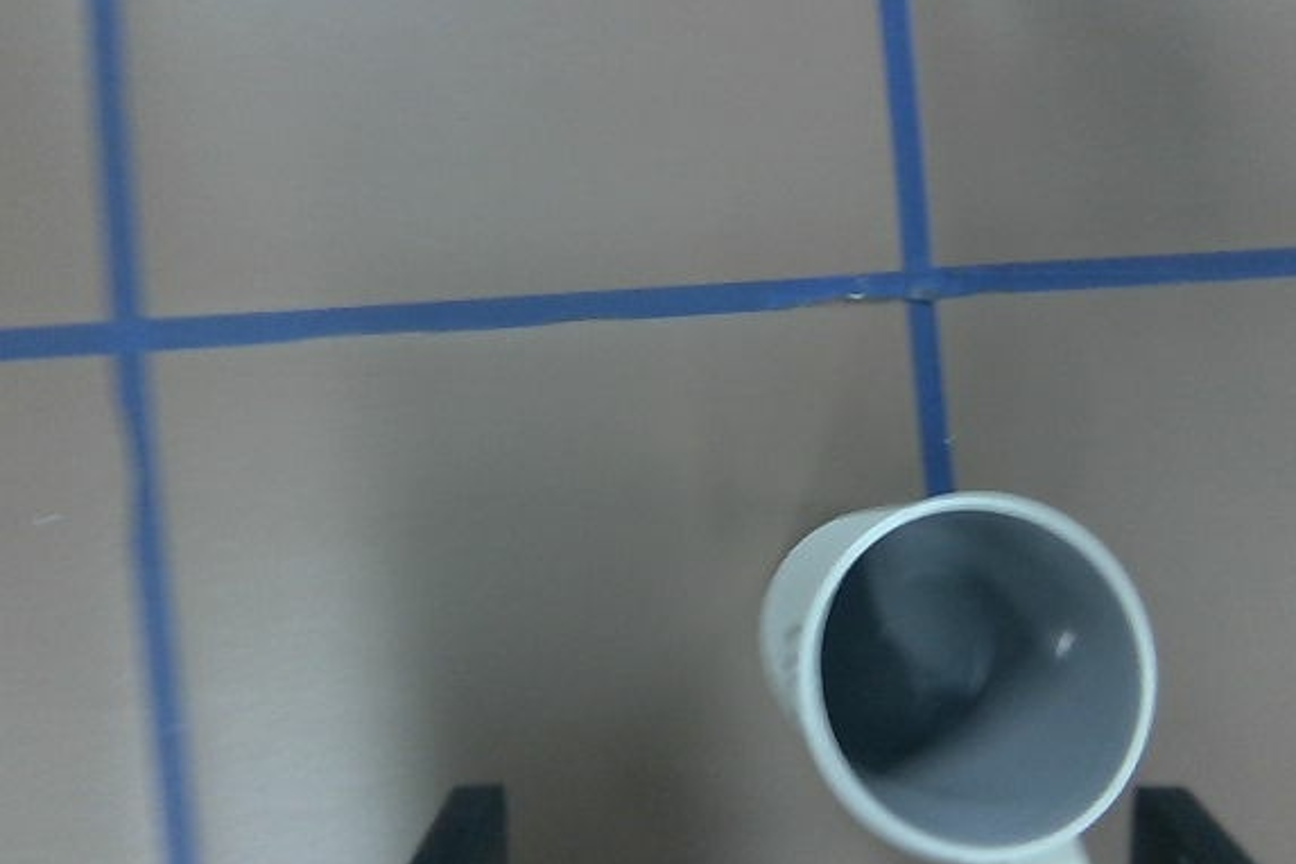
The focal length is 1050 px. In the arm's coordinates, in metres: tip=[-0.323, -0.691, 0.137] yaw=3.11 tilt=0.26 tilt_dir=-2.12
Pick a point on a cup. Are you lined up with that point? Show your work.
Cup: pixel (957, 648)
Going straight down, the gripper lands at: (706, 686)
Gap right in the picture ~ 0.080 m
Gap up in the picture ~ 0.010 m
Picture right, in the arm's axes = (cos(yaw), sin(yaw)) = (cos(3.11), sin(3.11)) = (-1.000, 0.032)
Picture up, in the arm's axes = (-sin(yaw), cos(yaw)) = (-0.032, -1.000)
Move = gap right * picture right + gap up * picture up = 0.080 * (-1.000, 0.032) + 0.010 * (-0.032, -1.000) = (-0.080, -0.007) m
Target = tip + move = (-0.323, -0.691) + (-0.080, -0.007) = (-0.403, -0.698) m
Length of the move = sqrt((-0.080)**2 + (-0.007)**2) = 0.080 m
Lined up (within 0.02 m)? 0.080 >= 0.02, so no
